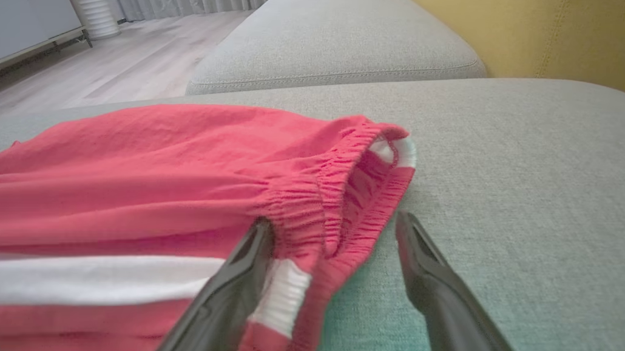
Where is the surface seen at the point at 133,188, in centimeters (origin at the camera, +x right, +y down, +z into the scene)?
(-8.3, 0.6, 14.4)

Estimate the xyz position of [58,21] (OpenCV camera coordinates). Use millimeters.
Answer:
(-1838, -1116, 2282)

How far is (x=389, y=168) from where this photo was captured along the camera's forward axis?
0.576 ft

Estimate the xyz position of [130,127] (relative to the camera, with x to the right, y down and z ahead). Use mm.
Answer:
(-128, -34, 220)

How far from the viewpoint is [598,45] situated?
388 mm

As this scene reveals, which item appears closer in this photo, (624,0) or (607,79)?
(624,0)

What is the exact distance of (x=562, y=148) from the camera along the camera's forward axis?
0.20m

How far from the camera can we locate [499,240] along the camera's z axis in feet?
0.48

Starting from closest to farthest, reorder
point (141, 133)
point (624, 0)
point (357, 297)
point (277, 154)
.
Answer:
point (357, 297), point (277, 154), point (141, 133), point (624, 0)

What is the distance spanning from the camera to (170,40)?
8.106 feet

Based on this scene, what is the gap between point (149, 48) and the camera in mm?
2325

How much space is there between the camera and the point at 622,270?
126mm

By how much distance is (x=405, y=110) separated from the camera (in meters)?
0.27

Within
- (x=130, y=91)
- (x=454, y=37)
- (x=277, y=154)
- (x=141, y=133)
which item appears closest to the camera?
(x=277, y=154)

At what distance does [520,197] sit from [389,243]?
88 mm

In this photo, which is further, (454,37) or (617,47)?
(454,37)

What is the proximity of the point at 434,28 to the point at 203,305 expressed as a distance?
696 mm

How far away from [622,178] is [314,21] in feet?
2.07

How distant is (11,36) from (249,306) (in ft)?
9.06

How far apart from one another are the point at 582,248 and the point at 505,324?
65 millimetres

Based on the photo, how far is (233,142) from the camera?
0.20 meters

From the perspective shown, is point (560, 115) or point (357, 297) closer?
point (357, 297)

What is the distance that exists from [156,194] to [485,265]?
6.19 inches
